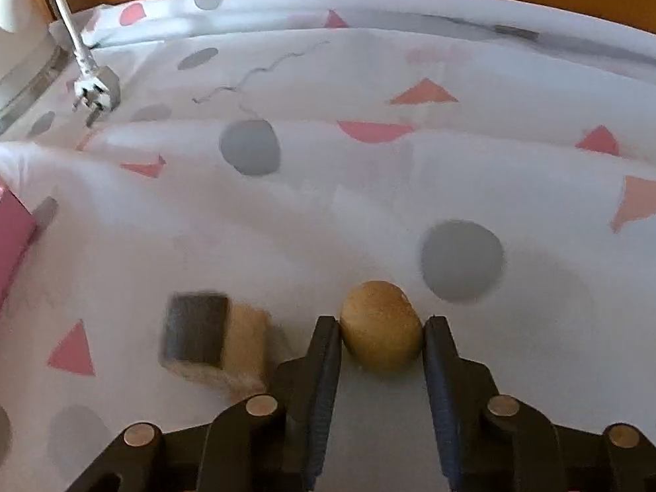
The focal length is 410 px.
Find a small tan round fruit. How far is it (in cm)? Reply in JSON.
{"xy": [380, 323], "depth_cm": 10.9}
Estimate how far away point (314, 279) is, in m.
0.143
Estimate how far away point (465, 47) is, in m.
0.217
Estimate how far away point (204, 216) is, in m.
0.159
